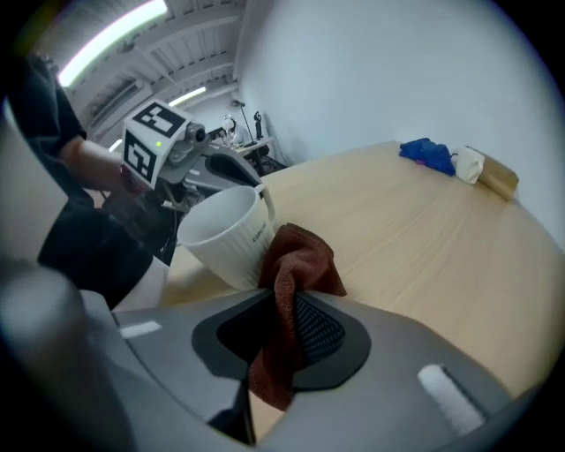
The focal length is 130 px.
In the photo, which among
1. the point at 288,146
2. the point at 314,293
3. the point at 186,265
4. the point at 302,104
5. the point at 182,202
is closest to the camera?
the point at 314,293

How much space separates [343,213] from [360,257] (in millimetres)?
92

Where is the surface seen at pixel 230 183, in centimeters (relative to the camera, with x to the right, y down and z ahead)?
(-6.8, -5.2, 16.1)

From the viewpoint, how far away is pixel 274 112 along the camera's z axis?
180.6cm

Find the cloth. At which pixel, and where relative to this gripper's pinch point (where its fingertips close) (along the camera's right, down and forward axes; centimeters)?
[297,265], offset (1.8, -1.8, 0.2)

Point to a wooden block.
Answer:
[496, 180]

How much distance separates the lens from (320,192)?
0.288m

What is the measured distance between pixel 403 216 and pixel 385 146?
20.28 inches

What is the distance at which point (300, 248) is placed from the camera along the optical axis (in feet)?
0.393

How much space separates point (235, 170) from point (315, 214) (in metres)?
0.155

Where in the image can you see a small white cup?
[467,163]

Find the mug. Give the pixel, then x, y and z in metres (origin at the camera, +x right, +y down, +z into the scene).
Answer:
(226, 234), at (-0.045, 0.009, 0.099)

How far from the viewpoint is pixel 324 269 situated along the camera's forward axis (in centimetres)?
11.1

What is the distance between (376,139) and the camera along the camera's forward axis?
68.5cm

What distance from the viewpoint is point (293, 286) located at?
102 millimetres

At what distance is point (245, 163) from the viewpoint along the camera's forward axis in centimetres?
19.3

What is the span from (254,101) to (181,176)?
3426 millimetres

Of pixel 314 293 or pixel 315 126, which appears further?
pixel 315 126

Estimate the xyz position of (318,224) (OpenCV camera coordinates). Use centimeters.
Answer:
(5.7, 0.2, 21.9)

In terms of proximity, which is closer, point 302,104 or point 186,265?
point 186,265

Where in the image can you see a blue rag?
[425,153]

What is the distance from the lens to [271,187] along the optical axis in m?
0.363
